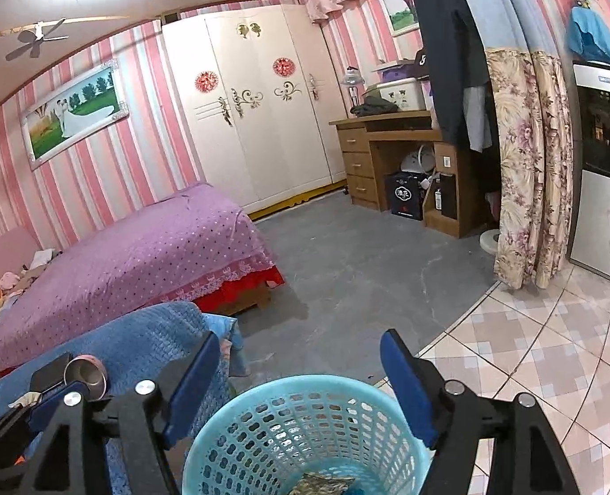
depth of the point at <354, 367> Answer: 0.87 meters.
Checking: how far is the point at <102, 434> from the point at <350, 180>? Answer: 2.32 meters.
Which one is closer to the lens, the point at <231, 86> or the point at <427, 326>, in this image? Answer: The point at <427, 326>.
